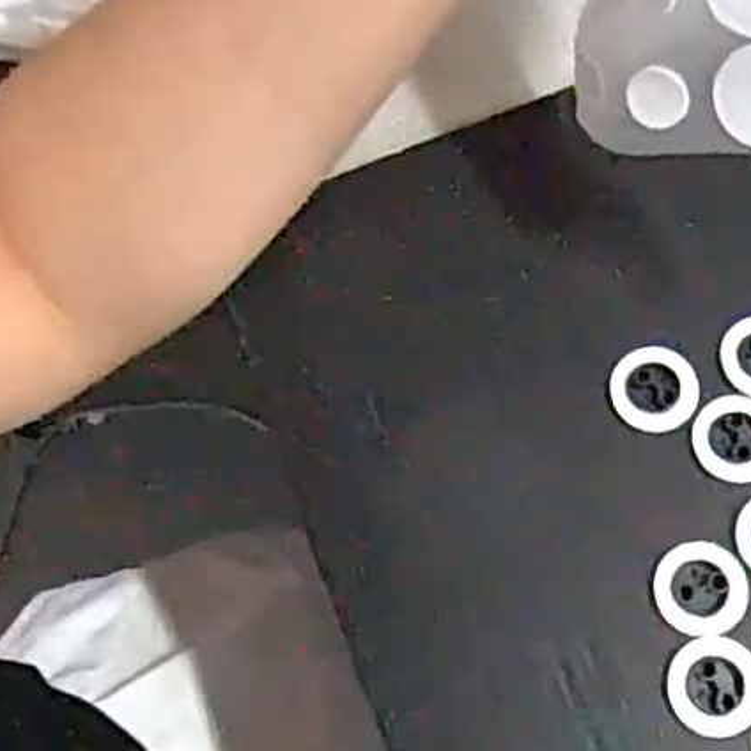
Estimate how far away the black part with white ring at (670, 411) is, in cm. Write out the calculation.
Opposite edges: (608, 389), (700, 389)
Actual span ≈ 3.1 cm
Span in pixels = 700 - 608 = 92 px
Focal length ≈ 1060 px
Depth = focal length × actual span / span in pixels = 1060 × 3.1 / 92 = 35.7 cm
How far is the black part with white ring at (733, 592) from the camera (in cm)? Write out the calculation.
Opposite edges: (651, 588), (749, 588)
Actual span ≈ 3.0 cm
Span in pixels = 749 - 651 = 98 px
Depth = focal length × actual span / span in pixels = 1060 × 3.0 / 98 = 32.4 cm
